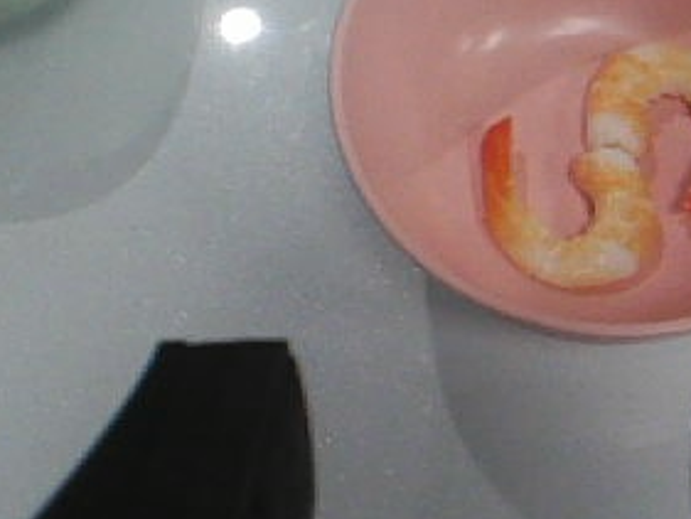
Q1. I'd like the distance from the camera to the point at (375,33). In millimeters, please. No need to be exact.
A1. ~287 mm

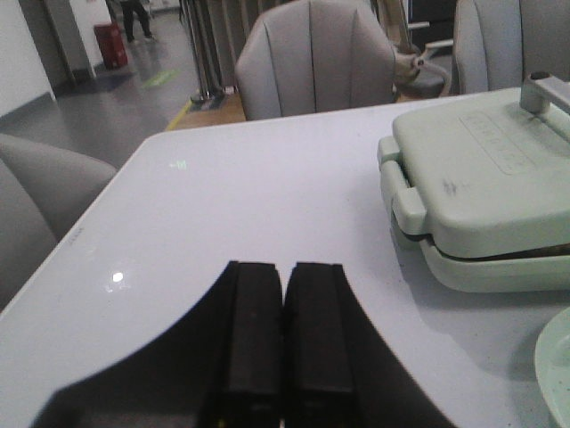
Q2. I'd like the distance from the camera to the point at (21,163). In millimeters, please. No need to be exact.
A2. ~692 mm

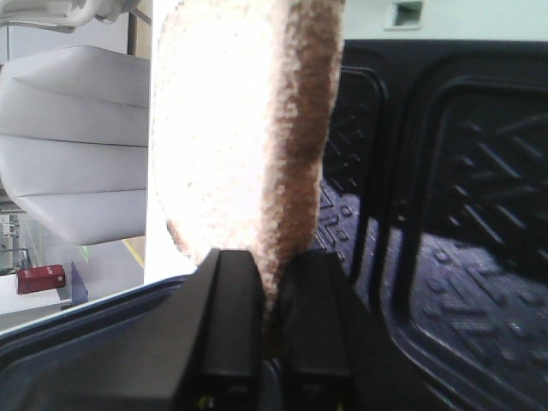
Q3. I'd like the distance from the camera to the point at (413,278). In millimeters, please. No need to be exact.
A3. ~177 mm

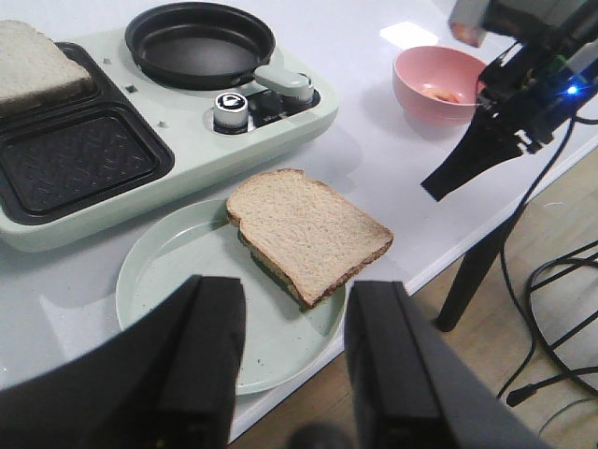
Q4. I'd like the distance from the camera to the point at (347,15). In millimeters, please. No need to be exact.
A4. ~781 mm

